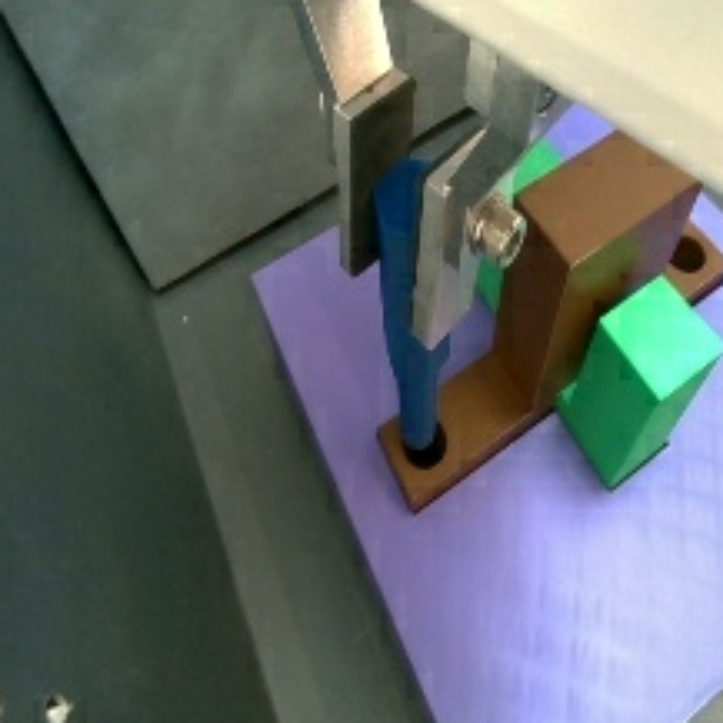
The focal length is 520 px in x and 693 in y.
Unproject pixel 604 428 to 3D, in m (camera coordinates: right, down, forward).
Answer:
(0.096, 0.020, 0.202)

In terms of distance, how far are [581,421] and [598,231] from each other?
69mm

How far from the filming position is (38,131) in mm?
311

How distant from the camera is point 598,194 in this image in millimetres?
178

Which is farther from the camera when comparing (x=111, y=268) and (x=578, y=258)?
(x=111, y=268)

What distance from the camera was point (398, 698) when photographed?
9.27 inches

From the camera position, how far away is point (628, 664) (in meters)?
0.185

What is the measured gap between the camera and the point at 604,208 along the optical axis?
0.175m

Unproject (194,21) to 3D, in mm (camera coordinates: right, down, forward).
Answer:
(-106, -162, 337)

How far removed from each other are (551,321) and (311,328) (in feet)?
0.401

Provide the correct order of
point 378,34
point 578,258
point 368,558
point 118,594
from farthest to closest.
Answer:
point 368,558 > point 118,594 > point 578,258 > point 378,34

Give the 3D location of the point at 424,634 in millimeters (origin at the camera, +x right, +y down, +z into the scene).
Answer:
(24, 79, 197)

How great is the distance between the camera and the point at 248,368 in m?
0.324

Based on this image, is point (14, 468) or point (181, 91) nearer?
point (14, 468)

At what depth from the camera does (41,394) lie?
203 millimetres

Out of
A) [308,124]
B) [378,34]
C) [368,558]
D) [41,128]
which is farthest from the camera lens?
[308,124]

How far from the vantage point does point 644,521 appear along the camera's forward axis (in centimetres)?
20.6

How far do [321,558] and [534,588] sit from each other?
4.41 inches

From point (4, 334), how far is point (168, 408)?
10.7 centimetres

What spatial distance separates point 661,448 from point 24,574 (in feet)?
0.782

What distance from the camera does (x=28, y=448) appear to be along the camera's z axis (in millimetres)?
182

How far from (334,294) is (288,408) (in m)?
0.066

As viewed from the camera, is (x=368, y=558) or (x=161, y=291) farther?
(x=161, y=291)
